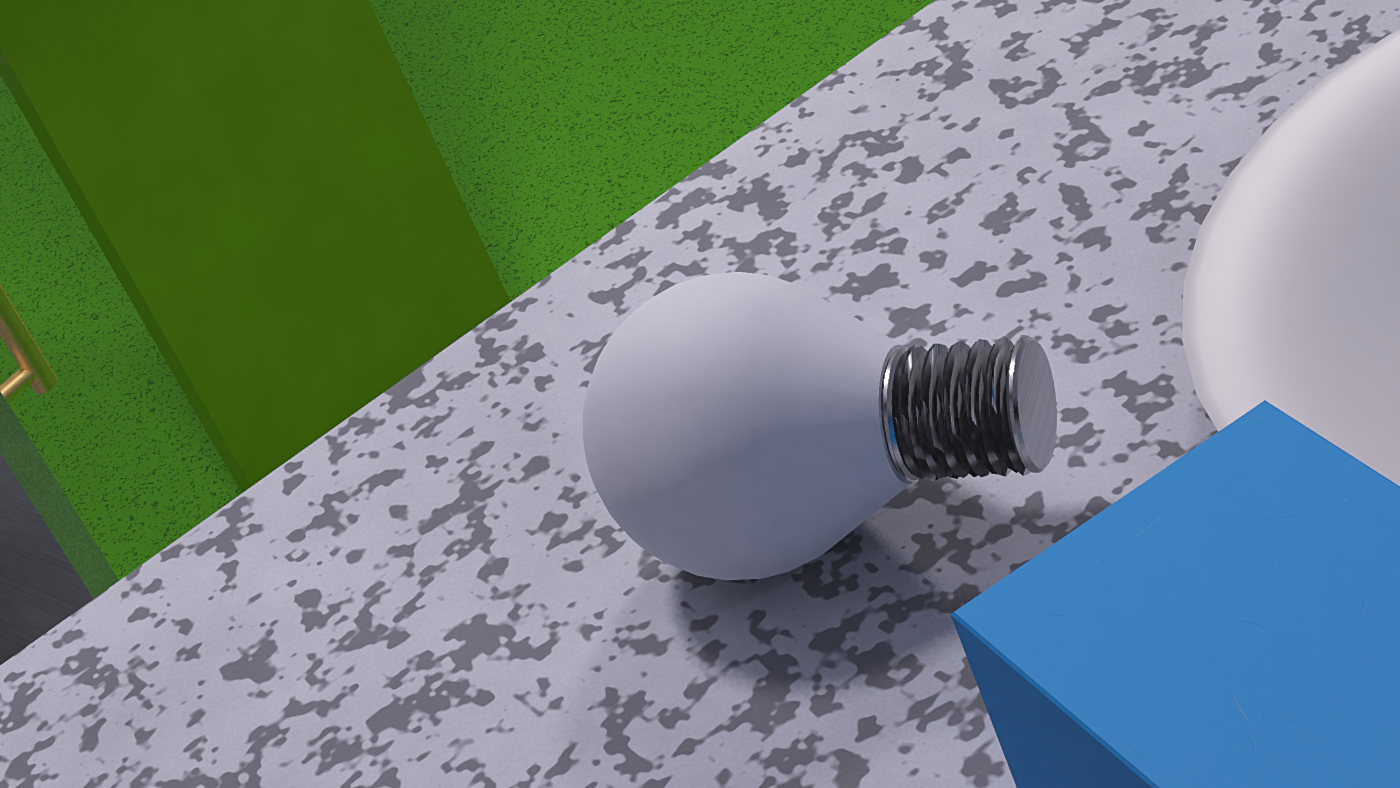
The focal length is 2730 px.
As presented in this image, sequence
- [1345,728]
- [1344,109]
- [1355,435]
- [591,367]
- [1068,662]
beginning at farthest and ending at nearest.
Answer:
[591,367] > [1344,109] > [1355,435] > [1068,662] > [1345,728]

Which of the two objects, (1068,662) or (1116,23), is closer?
(1068,662)

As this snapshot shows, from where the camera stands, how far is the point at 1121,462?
0.52 metres

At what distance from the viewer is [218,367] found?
67.77 inches

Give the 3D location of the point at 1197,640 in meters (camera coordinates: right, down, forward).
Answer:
(0.072, 0.036, 0.394)

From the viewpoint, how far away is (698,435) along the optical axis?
1.621 feet

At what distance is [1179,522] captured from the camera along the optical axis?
41.4 centimetres

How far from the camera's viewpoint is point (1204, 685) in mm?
387

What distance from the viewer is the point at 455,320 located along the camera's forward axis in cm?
181.2

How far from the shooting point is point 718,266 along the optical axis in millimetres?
620

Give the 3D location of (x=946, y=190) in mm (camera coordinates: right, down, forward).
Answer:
(55, -46, 613)

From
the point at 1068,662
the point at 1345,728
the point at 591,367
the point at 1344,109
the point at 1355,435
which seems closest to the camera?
the point at 1345,728

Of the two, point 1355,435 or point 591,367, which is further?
point 591,367

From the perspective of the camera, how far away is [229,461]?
1.78 metres

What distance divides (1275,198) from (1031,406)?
0.279ft

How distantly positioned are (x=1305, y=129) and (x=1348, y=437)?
0.09m

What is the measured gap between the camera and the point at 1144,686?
1.282 ft

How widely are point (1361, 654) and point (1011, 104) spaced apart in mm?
271

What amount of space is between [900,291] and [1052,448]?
0.09 m

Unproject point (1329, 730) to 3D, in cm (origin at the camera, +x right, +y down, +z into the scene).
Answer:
(8.6, 4.6, 37.3)

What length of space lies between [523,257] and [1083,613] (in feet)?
5.23

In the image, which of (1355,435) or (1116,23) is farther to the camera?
(1116,23)

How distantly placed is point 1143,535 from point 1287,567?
0.02 metres
